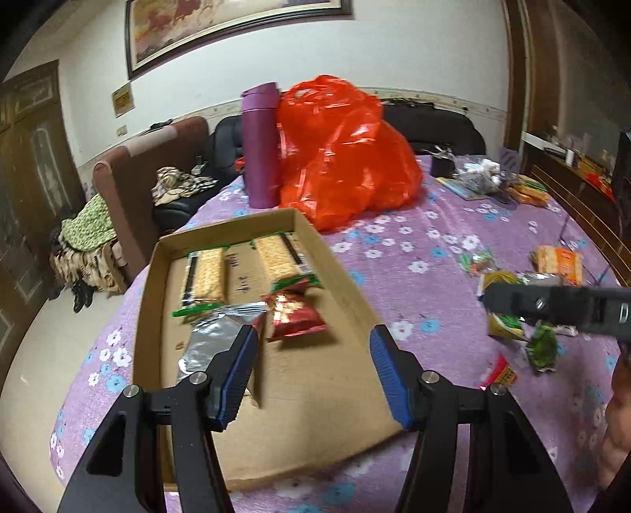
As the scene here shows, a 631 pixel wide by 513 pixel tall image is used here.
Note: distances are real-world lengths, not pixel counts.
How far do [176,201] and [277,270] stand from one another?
115.5 cm

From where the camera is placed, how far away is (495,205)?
0.400 metres

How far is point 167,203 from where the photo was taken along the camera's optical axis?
1.105 m

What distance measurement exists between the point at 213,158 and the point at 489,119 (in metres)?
2.065

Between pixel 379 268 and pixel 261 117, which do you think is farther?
pixel 261 117

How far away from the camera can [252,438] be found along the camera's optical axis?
0.143 metres

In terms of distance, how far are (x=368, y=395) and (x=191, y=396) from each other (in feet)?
0.481

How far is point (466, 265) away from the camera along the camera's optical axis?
271 mm

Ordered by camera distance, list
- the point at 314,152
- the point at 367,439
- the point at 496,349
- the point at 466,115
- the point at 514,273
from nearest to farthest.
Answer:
the point at 367,439 < the point at 496,349 < the point at 514,273 < the point at 314,152 < the point at 466,115

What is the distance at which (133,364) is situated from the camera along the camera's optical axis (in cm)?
15.0

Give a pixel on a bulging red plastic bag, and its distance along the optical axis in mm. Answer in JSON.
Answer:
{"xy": [343, 154], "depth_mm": 314}

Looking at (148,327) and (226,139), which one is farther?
(226,139)

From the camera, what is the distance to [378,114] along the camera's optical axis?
0.306m

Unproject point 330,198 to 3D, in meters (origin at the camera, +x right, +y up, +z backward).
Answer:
(0.022, 0.094, -0.333)

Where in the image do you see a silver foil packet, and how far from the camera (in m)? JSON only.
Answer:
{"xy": [213, 336], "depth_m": 0.187}

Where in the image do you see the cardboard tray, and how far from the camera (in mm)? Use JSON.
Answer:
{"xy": [357, 292], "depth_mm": 213}

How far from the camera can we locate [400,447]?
132 millimetres

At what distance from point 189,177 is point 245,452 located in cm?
149.7

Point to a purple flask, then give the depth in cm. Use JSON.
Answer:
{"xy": [260, 146], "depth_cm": 36.1}

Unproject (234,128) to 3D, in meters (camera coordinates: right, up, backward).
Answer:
(-0.541, 0.926, -1.387)

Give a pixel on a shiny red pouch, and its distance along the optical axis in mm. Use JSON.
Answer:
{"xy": [294, 312], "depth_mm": 202}

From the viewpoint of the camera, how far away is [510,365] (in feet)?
0.538
